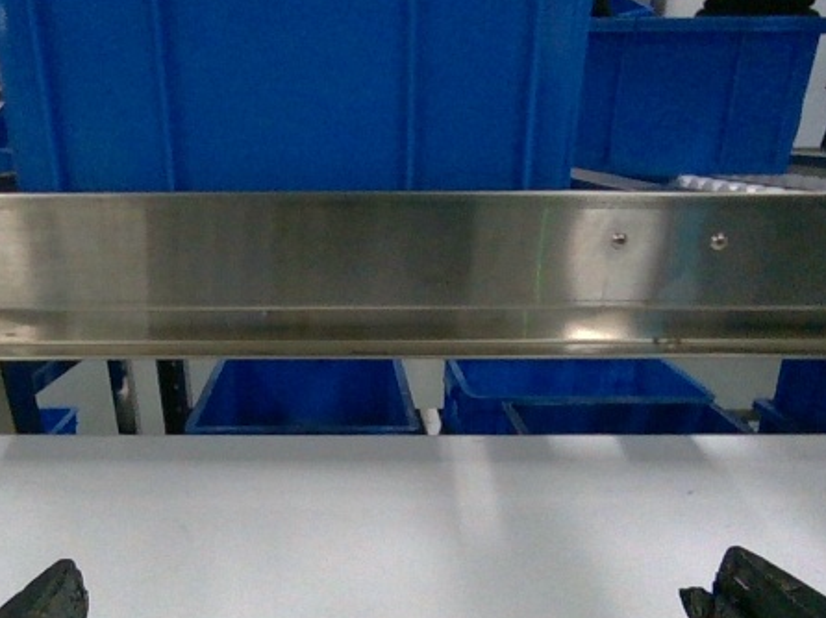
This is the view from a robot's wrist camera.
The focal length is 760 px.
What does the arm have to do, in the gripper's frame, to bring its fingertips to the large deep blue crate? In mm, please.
left: 37 / up: 27 / forward: 374

